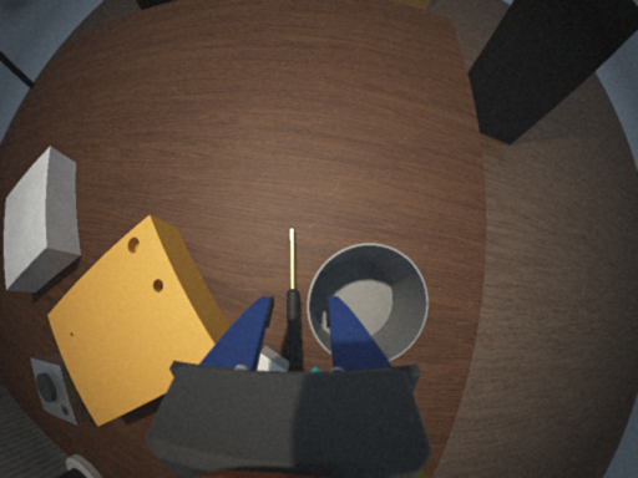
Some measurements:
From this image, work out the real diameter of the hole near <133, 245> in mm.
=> approximately 15 mm
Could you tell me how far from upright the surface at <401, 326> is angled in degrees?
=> approximately 1 degree
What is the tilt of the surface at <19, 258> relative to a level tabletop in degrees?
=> approximately 0 degrees
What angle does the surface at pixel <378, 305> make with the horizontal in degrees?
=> approximately 0 degrees
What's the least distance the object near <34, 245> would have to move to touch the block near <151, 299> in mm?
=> approximately 63 mm
